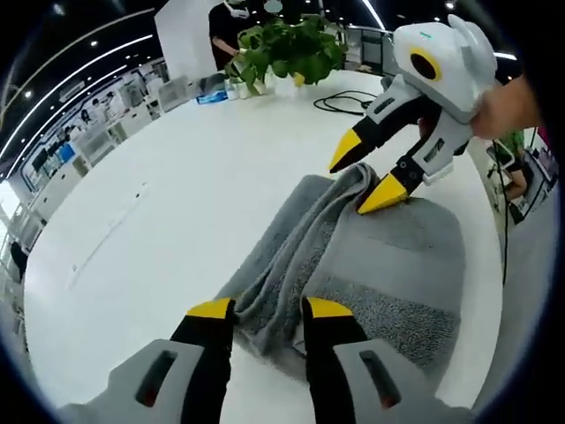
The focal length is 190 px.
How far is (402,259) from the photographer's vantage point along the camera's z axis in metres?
0.124

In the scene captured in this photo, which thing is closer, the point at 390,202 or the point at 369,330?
the point at 369,330

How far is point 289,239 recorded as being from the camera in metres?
0.150

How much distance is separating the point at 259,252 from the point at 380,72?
6.937 metres

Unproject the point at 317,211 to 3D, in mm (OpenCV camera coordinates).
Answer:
(36, -3, 161)

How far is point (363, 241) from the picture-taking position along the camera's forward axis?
0.464 feet

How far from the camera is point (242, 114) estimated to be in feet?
1.475

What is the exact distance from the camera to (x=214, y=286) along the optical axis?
0.157 meters

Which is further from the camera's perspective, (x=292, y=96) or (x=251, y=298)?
(x=292, y=96)

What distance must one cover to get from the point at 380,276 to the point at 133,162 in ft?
1.838

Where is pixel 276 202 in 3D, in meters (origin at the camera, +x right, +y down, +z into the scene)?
(0.001, -0.014, 0.218)

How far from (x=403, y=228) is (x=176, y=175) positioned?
1.107 ft

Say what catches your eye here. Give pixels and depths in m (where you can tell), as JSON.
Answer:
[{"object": "white counter", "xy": [169, 194], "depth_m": 0.258}, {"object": "grey towel", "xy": [371, 266], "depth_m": 0.127}, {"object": "leafy green plant", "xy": [287, 53]}, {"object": "black cable", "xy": [350, 102]}, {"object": "person", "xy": [225, 26]}]

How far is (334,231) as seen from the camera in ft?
0.495

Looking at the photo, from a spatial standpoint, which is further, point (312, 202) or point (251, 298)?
point (312, 202)

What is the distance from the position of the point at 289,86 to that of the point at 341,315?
2.015ft

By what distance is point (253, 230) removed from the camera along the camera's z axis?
0.644 ft

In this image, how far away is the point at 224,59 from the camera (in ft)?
3.362
